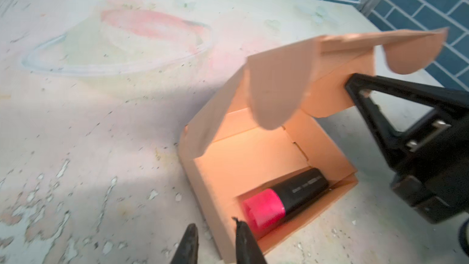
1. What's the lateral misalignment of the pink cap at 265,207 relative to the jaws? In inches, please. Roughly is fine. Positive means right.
+2
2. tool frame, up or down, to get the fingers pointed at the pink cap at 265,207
down
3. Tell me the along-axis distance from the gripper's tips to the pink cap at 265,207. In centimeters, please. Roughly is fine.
7
